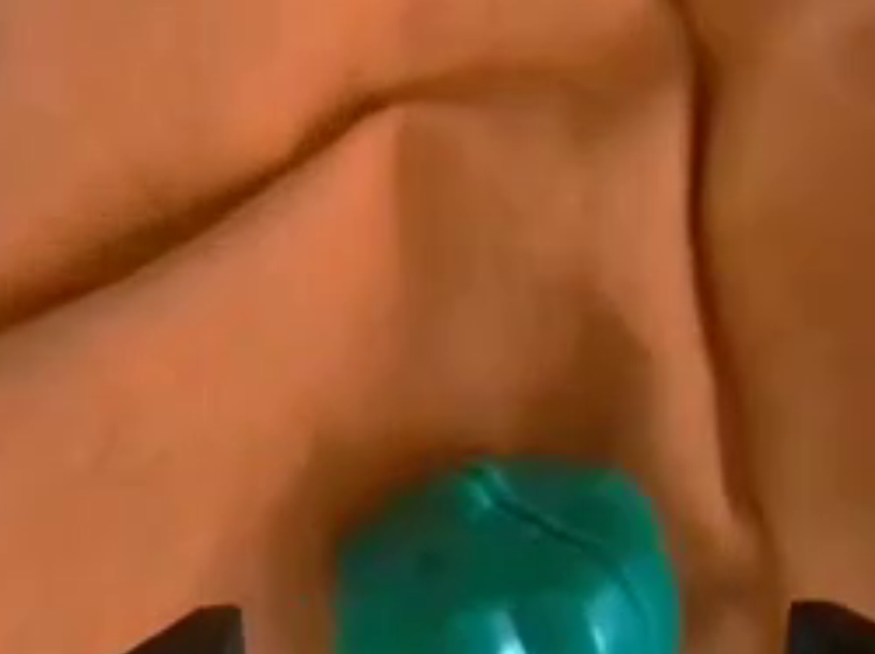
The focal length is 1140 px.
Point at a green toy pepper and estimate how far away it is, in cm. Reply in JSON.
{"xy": [505, 582], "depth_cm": 14.6}
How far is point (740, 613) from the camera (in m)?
0.18
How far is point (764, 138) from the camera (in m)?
0.15
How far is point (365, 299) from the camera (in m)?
0.15
